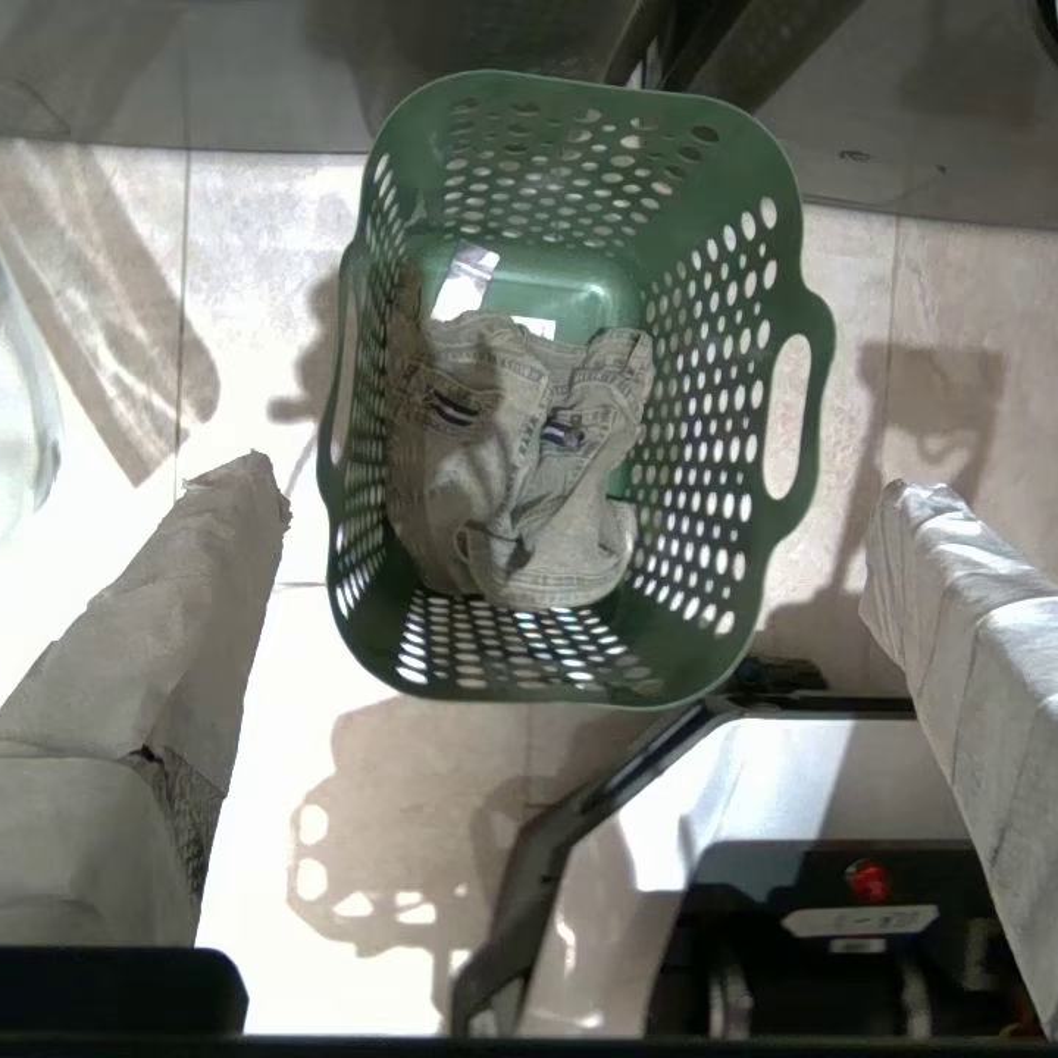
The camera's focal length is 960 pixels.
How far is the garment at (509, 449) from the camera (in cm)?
84.5
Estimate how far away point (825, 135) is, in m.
0.732
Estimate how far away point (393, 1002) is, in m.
0.911
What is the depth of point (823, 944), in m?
0.706
